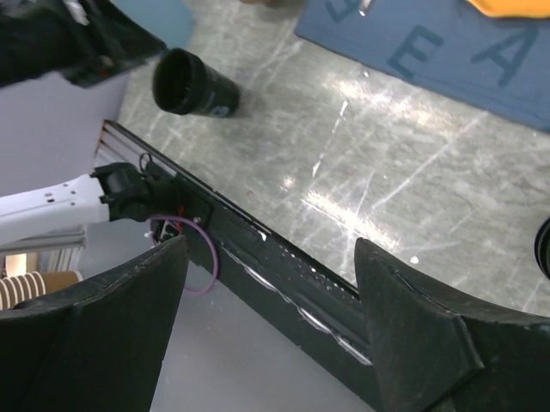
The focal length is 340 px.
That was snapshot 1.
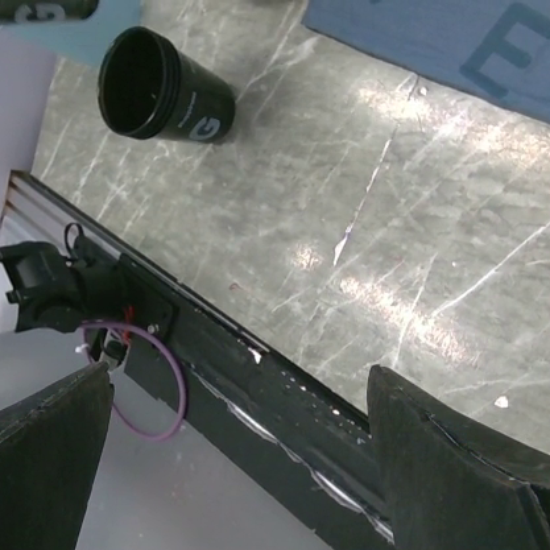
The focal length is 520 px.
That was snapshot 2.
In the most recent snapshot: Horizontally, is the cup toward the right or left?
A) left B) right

A

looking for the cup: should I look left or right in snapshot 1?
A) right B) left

B

